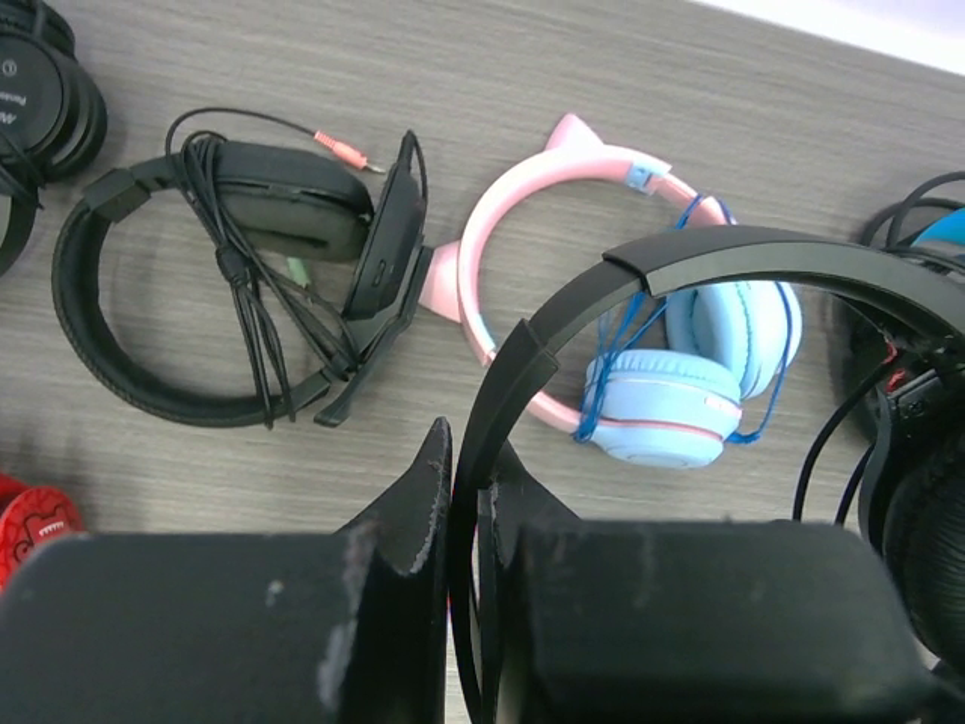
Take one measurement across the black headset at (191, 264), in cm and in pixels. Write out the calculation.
Physical size ≈ 17.8 cm
Edge pixels: (57, 247), (418, 293)
Size in pixels = √((418 − 57)² + (293 − 247)²) = 364 px
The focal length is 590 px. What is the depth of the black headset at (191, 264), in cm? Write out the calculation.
Depth = focal length × physical size ÷ size in pixels = 590 × 17.8 ÷ 364 = 28.9 cm
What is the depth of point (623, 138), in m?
0.41
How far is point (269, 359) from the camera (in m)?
0.34
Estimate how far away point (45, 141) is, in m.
0.29
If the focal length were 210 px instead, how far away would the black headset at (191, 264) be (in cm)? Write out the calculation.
Depth = focal length × physical size ÷ size in pixels = 210 × 17.8 ÷ 364 = 10.3 cm
